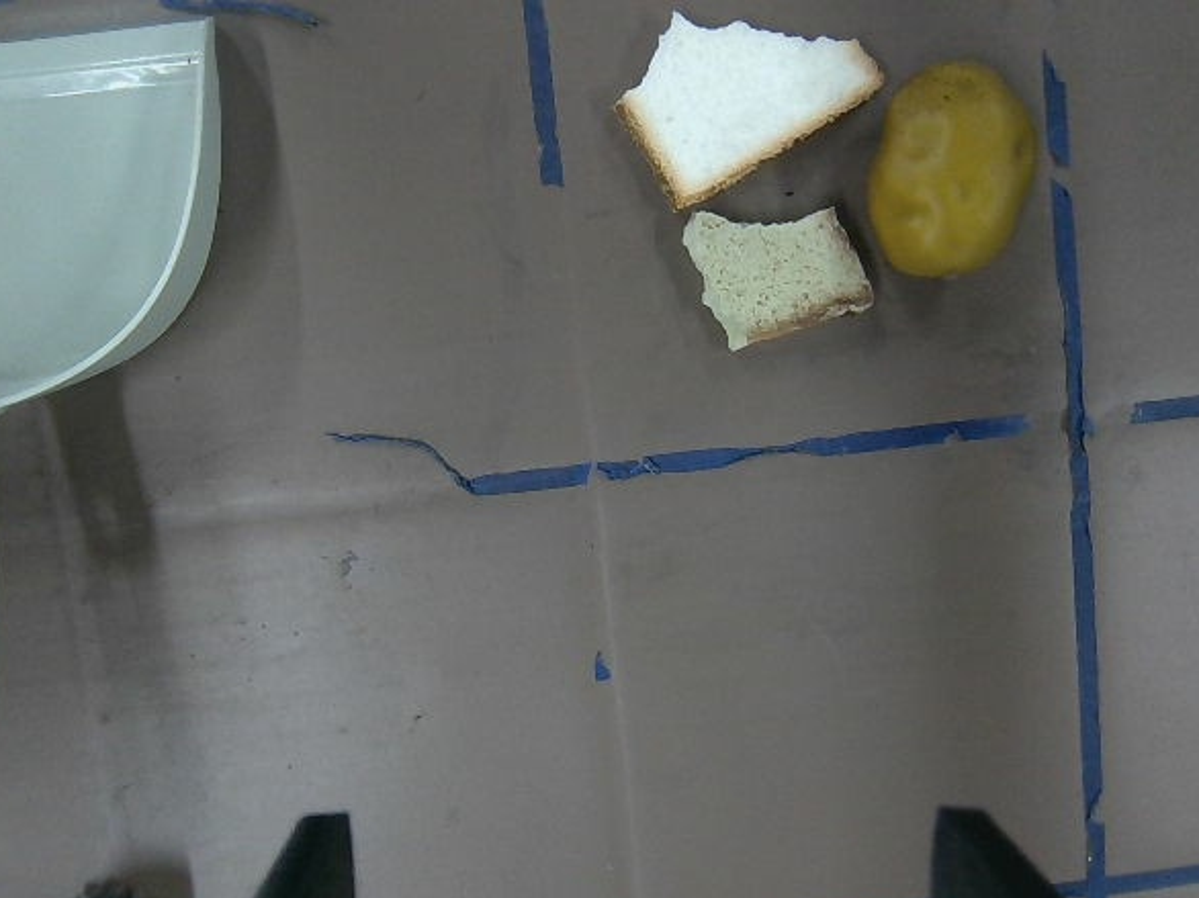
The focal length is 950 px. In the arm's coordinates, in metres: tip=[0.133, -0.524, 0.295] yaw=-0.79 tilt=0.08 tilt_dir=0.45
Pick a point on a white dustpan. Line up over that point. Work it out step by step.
White dustpan: pixel (62, 152)
Spot straight below the gripper: (580, 587)
Gap right in the picture ~ -0.233 m
Gap up in the picture ~ 0.207 m
Picture right, in the arm's axes = (cos(yaw), sin(yaw)) = (cos(-0.79), sin(-0.79)) = (0.704, -0.710)
Picture up, in the arm's axes = (-sin(yaw), cos(yaw)) = (0.710, 0.704)
Move = gap right * picture right + gap up * picture up = -0.233 * (0.704, -0.710) + 0.207 * (0.710, 0.704) = (-0.017, 0.311) m
Target = tip + move = (0.133, -0.524) + (-0.017, 0.311) = (0.116, -0.213) m
Distance to move = sqrt((-0.017)**2 + 0.311**2) = 0.311 m
Already lined up (within 0.02 m)? 0.311 >= 0.02, so no
